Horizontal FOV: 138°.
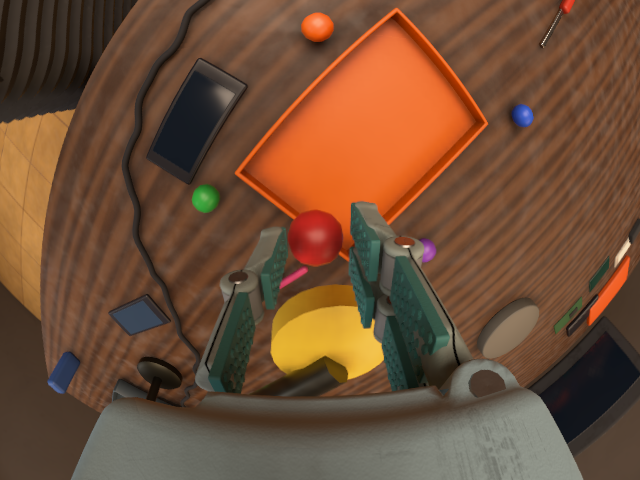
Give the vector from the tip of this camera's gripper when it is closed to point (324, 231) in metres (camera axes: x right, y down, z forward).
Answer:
(0.003, -0.013, 0.015)

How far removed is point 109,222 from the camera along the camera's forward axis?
30.7 centimetres

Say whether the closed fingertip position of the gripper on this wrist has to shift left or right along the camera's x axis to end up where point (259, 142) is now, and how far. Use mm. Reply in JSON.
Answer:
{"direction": "left", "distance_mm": 63}

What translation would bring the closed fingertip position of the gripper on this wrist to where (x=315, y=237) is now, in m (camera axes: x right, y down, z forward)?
(-0.002, -0.010, 0.014)

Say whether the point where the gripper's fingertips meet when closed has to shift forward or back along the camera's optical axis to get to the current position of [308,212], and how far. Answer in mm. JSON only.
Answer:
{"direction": "forward", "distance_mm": 24}

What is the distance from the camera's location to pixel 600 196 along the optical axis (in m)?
0.37

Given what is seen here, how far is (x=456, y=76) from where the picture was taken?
236mm

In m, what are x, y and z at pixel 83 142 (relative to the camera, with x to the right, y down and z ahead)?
(-0.329, -0.136, 0.246)

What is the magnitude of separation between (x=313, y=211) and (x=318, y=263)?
30 millimetres

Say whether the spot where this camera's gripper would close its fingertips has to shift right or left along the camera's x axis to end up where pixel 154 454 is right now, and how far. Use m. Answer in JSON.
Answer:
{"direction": "left", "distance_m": 0.023}

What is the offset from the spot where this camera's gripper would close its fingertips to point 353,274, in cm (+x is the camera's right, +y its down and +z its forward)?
(1.8, 1.0, 0.7)

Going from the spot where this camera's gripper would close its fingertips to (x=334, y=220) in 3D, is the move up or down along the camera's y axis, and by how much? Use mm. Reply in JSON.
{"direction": "up", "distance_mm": 19}

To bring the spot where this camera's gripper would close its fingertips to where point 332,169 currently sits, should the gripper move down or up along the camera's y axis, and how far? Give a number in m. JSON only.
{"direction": "up", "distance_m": 0.090}

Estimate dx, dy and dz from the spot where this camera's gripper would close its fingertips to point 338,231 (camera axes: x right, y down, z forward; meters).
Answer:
(0.011, -0.013, 0.020)

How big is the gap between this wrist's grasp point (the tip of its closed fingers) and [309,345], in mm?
76

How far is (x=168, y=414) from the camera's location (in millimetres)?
31

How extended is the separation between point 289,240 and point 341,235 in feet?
0.10

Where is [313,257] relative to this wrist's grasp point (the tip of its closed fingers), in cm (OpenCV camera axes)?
(-0.3, 0.2, 1.9)

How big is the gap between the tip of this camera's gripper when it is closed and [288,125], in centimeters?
19.8

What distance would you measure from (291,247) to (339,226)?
3.0 cm
